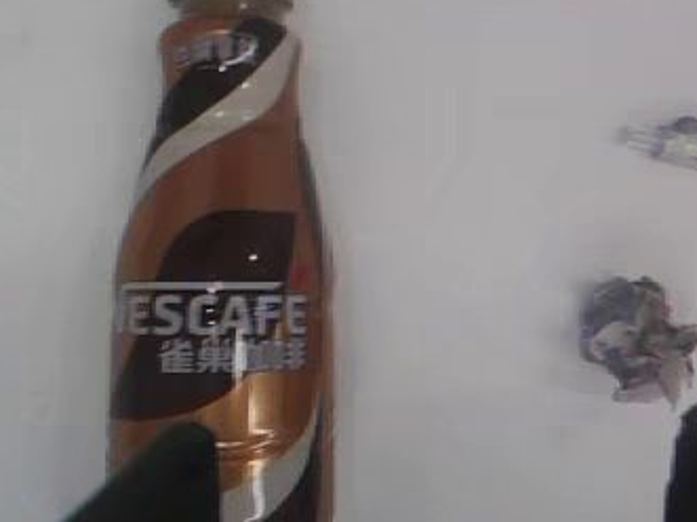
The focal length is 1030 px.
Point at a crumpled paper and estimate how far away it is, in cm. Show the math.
Location: (636, 339)
Edge pixels: (633, 400), (643, 276)
Size in the image = sqrt((643 - 633)**2 + (400 - 276)**2) = 124 px
Physical size ~ 3.8 cm
Distance = focal length * physical size / size in the image = 1030 * 3.8 / 124 = 31.6 cm
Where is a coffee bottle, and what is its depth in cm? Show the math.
Location: (226, 344)
Edge pixels: (121, 244), (327, 244)
Size in the image = 327 - 121 = 206 px
Physical size ~ 5.2 cm
Distance = focal length * physical size / size in the image = 1030 * 5.2 / 206 = 26.0 cm
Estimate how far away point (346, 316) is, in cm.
31.1
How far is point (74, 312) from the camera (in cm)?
29.6
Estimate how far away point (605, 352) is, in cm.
30.6
